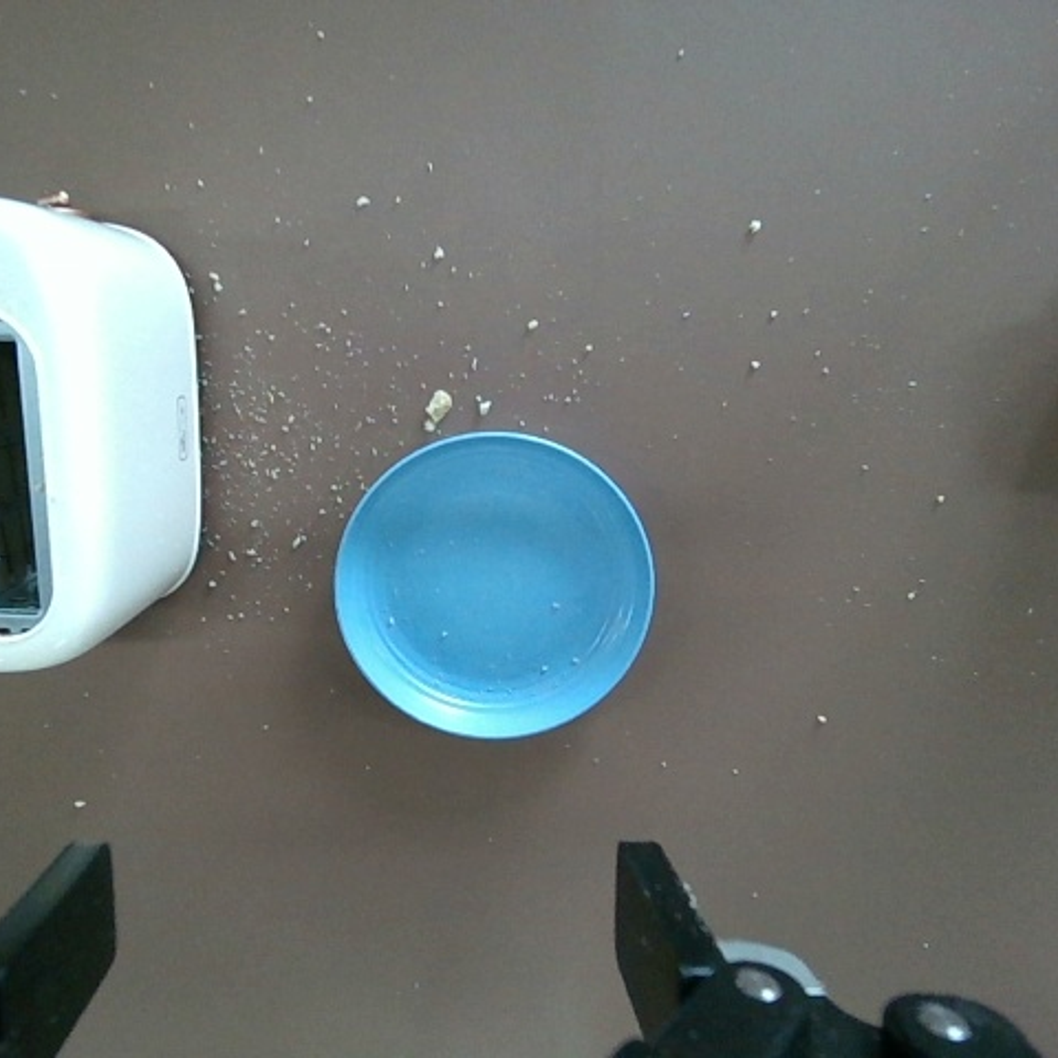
Question: The blue plate: how wide?
a. 7.4 cm
b. 12.0 cm
c. 19.5 cm
Answer: c.

Question: depth from camera for the white toaster
a. 26.2 cm
b. 38.8 cm
c. 85.6 cm
d. 57.6 cm
Answer: b.

Question: Camera-to-blue plate range?
a. 103.1 cm
b. 28.7 cm
c. 54.4 cm
d. 195.6 cm
Answer: c.

